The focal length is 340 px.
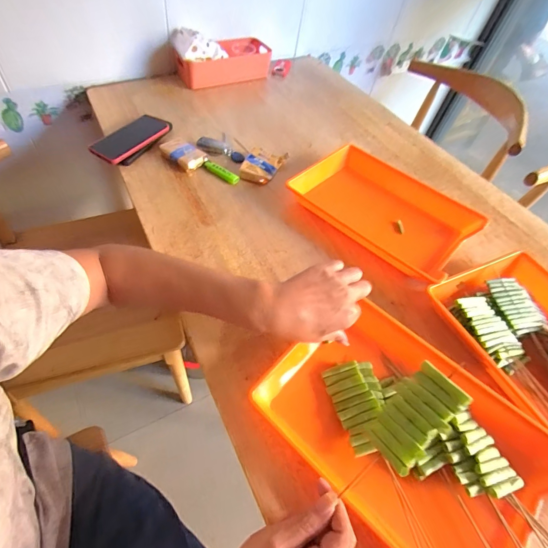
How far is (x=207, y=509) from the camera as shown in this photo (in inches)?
33.38

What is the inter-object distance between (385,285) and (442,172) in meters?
0.337

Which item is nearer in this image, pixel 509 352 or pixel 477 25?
pixel 509 352

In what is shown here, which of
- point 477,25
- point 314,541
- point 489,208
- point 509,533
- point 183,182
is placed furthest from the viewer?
point 477,25

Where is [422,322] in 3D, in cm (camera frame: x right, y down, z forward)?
(20.4, 6.5, 49.8)

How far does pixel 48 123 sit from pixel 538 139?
2.169 metres

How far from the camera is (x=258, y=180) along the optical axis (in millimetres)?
626

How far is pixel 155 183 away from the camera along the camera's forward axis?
0.586 m

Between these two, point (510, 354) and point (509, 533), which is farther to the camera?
point (510, 354)

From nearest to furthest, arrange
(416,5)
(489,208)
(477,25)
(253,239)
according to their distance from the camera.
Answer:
1. (253,239)
2. (489,208)
3. (416,5)
4. (477,25)

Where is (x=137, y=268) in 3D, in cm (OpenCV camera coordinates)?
(-16.0, -0.8, 37.4)

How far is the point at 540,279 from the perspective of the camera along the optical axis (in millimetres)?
540

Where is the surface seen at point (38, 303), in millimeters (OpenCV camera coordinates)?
(-209, 25, 277)

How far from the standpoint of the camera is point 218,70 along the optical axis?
0.789 meters

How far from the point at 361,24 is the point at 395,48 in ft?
0.582

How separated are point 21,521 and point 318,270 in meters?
0.388

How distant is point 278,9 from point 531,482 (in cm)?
111.2

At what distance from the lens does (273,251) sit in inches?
21.26

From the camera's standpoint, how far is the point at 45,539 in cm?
33.7

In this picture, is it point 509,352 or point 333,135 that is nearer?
point 509,352

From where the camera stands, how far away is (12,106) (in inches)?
26.03

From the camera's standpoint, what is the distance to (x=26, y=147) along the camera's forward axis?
73.2 centimetres

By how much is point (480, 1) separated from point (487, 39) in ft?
0.638
